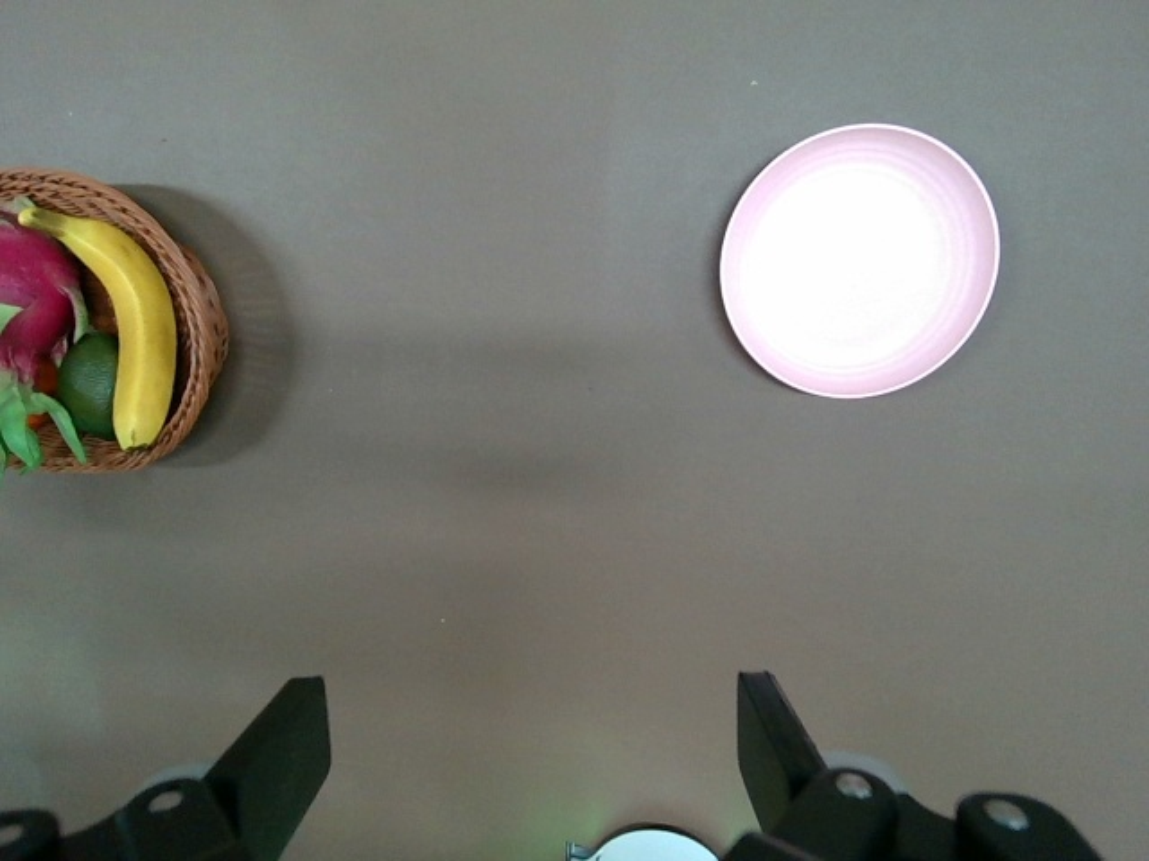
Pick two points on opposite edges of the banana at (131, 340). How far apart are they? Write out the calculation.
Actual span ≈ 16.6 cm
Edge pixels: (77, 217), (166, 419)
Span in the image = √((166 - 77)² + (419 - 217)²) = 221 px
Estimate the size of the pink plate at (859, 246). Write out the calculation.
Actual span ≈ 19.5 cm
Edge pixels: (767, 168), (952, 353)
Span in the image = √((952 - 767)² + (353 - 168)²) = 262 px
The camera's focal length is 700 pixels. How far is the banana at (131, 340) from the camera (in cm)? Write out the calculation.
Distance = focal length × actual span / span in the image = 700 × 16.6 / 221 = 52.6 cm
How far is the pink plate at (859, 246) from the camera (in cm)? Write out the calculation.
Distance = focal length × actual span / span in the image = 700 × 19.5 / 262 = 52.1 cm
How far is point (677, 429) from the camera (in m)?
0.58
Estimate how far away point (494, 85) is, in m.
0.53
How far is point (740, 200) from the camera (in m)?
0.53
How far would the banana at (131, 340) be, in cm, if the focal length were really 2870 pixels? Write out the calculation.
Distance = focal length × actual span / span in the image = 2870 × 16.6 / 221 = 215.6 cm
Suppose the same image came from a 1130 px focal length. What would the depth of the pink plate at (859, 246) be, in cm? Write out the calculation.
Distance = focal length × actual span / span in the image = 1130 × 19.5 / 262 = 84.1 cm
